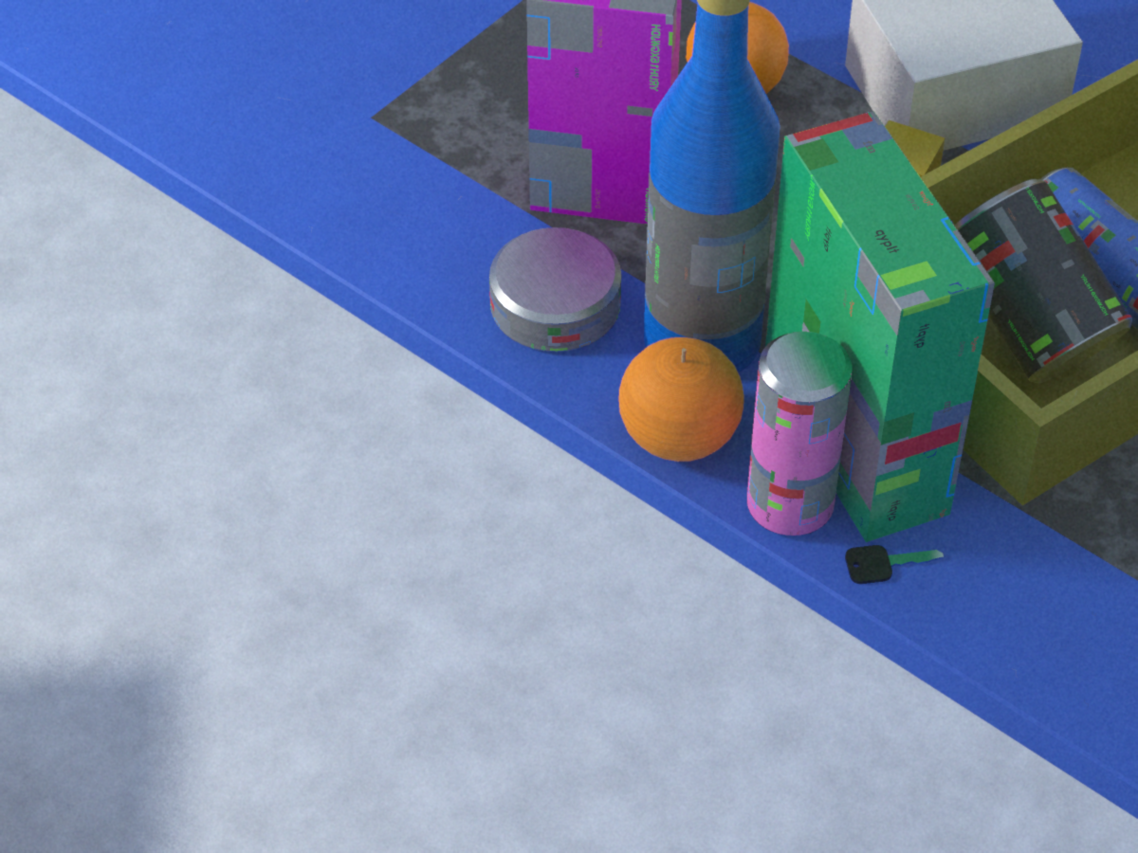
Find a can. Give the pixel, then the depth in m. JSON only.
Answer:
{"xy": [555, 289], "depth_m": 1.601}

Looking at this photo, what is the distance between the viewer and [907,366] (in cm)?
139.5

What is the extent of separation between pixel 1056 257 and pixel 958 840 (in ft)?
3.35

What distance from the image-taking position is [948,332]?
1.39 m

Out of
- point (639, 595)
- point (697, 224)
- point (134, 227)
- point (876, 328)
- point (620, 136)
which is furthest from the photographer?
point (134, 227)

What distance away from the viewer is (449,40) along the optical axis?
1.81m

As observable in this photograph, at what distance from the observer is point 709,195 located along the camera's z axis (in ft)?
4.82

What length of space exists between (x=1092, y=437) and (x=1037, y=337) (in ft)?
0.23

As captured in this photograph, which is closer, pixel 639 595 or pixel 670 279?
pixel 670 279

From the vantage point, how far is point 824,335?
1.48m

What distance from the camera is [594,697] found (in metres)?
2.53

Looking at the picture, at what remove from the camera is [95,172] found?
3.01 meters

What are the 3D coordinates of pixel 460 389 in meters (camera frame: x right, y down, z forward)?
(-0.121, -0.042, 2.793)

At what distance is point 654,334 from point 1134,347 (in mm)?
310

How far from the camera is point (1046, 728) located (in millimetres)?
1431

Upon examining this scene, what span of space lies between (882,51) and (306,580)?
1114mm

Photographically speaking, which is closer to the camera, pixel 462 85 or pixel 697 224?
pixel 697 224

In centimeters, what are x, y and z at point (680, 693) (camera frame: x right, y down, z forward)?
(11.3, 27.0, 253.3)
